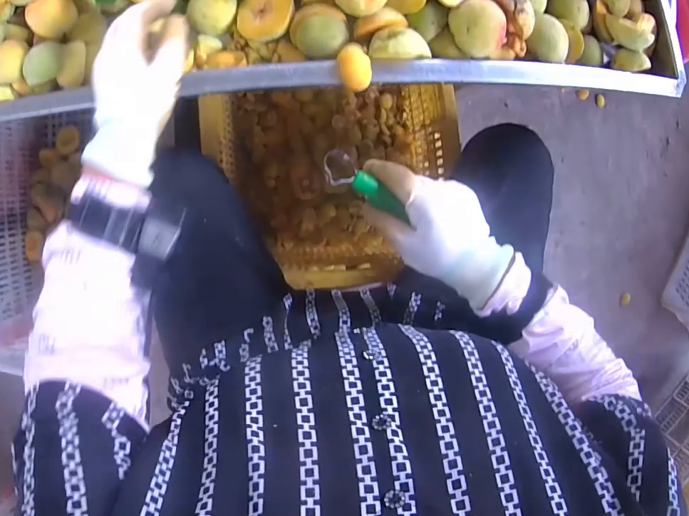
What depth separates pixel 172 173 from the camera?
1.242ft

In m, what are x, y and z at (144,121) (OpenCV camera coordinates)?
(-0.150, -0.104, 0.294)

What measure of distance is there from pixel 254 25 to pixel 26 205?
70.1cm

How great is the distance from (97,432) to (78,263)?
12.7cm

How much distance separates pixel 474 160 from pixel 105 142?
436 mm

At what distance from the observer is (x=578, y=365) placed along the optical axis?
0.34 metres

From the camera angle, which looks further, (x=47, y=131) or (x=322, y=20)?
(x=47, y=131)

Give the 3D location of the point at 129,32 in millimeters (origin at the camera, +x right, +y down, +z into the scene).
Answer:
(-163, -180, 281)

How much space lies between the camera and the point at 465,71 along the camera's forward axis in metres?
0.39

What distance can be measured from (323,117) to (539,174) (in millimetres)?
431

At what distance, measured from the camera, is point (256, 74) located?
374 millimetres

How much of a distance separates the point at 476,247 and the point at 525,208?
16.8 cm

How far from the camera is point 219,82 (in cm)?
36.9

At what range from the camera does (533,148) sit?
48.8 centimetres

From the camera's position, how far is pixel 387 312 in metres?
0.45

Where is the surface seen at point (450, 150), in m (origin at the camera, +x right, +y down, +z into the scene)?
(0.156, -0.145, 0.596)

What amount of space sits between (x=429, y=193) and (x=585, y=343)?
0.20 metres

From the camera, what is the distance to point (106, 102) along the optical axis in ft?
0.95

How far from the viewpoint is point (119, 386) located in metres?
0.27

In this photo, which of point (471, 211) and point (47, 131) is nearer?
point (471, 211)
